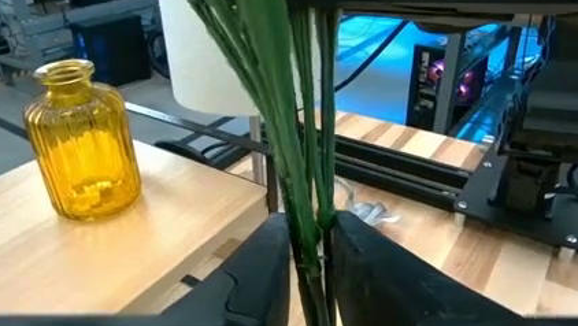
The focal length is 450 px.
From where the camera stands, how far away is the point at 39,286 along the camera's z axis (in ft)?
0.782

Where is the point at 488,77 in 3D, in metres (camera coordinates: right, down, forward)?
(1.097, -0.473, 2.466)

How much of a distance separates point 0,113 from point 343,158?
10.116 ft

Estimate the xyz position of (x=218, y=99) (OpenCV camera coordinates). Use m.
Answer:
(-0.060, -0.054, 0.374)

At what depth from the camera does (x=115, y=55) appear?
3.185 m

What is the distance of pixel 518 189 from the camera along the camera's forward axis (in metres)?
0.471

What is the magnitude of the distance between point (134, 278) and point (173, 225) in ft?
0.156

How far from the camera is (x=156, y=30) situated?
3411mm

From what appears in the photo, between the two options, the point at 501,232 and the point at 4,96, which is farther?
the point at 4,96

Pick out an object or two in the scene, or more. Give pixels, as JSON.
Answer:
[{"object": "yellow glass vase", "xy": [85, 144]}]

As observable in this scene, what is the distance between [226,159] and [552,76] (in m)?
0.401

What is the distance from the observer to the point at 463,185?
0.554 m

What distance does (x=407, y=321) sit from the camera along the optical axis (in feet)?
0.201

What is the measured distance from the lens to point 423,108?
7.417 ft

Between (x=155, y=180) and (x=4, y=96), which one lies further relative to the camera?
(x=4, y=96)

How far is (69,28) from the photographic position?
3.073 meters

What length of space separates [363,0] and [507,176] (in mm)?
459
